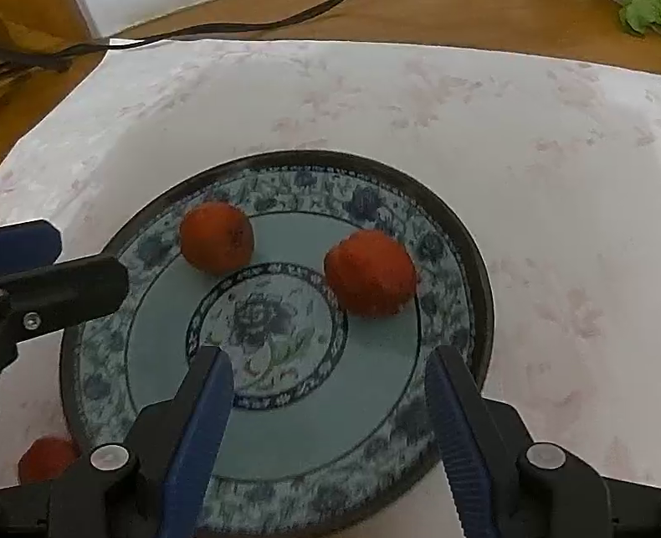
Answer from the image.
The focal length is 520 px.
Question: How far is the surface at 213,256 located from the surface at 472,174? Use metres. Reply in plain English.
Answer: Between the surface at 213,256 and the surface at 472,174, the distance is 0.128 m.

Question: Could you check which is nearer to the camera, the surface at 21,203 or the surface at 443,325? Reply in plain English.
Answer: Of the surface at 21,203 and the surface at 443,325, the shallower in depth is the surface at 443,325.

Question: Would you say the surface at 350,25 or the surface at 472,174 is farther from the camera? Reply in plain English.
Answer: Of the surface at 350,25 and the surface at 472,174, the camera is farther from the surface at 350,25.

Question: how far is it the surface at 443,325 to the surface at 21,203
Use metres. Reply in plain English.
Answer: In the real scene, the surface at 443,325 and the surface at 21,203 are separated by 0.277 m, point to point.

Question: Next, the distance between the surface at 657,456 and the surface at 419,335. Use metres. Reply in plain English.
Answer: The surface at 657,456 and the surface at 419,335 are 0.103 m apart.

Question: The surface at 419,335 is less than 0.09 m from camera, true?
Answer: no

